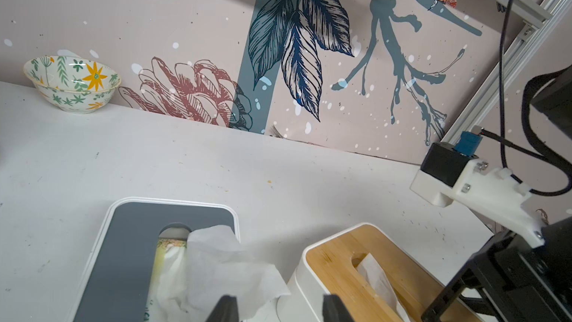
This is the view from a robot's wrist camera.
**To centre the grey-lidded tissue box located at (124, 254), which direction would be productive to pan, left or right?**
left

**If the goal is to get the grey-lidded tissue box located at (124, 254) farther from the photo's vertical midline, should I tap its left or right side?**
right

